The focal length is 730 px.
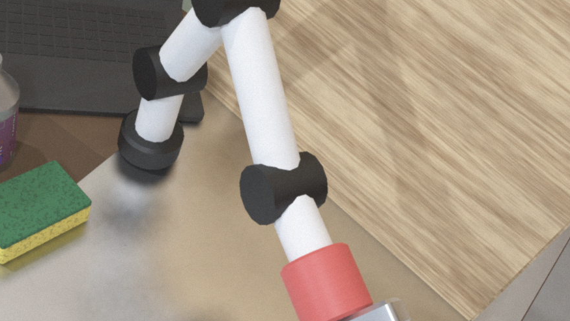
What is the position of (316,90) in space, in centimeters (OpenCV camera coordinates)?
(3.7, -8.2, 85.8)

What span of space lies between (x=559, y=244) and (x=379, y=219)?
0.960 feet

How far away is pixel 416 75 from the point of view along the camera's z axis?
0.761 m

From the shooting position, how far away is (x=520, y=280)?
3.068 feet

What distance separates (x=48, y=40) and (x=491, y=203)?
1.886 feet

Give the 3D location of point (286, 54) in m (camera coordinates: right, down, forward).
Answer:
(0.002, -0.125, 0.863)

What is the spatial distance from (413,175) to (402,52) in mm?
145

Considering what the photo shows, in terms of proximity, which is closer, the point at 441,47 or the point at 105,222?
the point at 441,47

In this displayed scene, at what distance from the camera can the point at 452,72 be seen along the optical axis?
73.3 cm

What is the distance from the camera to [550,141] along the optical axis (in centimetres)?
69.8

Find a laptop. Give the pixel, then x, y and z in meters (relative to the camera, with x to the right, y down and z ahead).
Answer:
(83,51), at (-0.257, -0.139, 0.933)

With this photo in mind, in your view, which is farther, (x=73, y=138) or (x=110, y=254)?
(x=73, y=138)

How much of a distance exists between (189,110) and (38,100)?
0.182 m

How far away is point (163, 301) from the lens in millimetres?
750

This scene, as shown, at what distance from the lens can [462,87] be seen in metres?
0.733

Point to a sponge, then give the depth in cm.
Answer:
[35, 209], 73.4 cm

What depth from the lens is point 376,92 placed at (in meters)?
0.804

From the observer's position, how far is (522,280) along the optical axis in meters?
0.937
